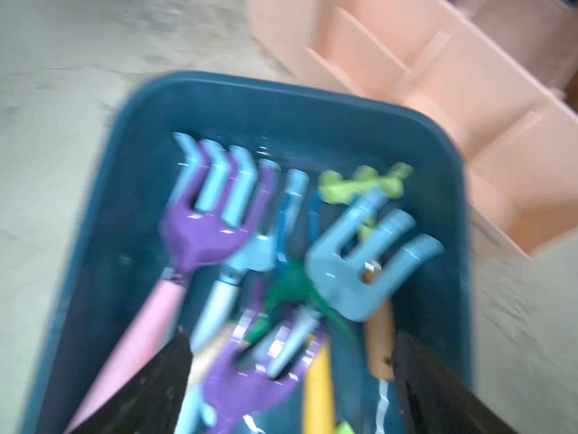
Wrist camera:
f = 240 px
I'd like the distance from the camera to point (101, 324).
[A] 17.3 centimetres
[B] 48.1 centimetres
[C] 28.9 centimetres
[A]

What's the 3D distance point (355, 373) to point (355, 219)?
[A] 12.2 centimetres
[B] 18.4 centimetres
[C] 27.9 centimetres
[D] 42.3 centimetres
[A]

Tell me how far into the scene point (47, 217) sits, measured from the camera.
[A] 10.6 centimetres
[B] 22.5 centimetres
[C] 48.1 centimetres
[B]

Please determine how far apart point (44, 295) and point (101, 324) are.
[A] 3.4 centimetres
[B] 8.9 centimetres
[C] 5.5 centimetres
[B]

Is point (44, 295) out past 50 centimetres from the camera?
[A] Yes
[B] No
[B]

depth of point (355, 373)
[A] 11.5 centimetres
[B] 20.6 centimetres
[B]

What's the camera's distance to point (355, 219)?
[A] 78.5 centimetres
[B] 40.6 centimetres
[C] 10.9 centimetres
[D] 21.0 centimetres
[D]

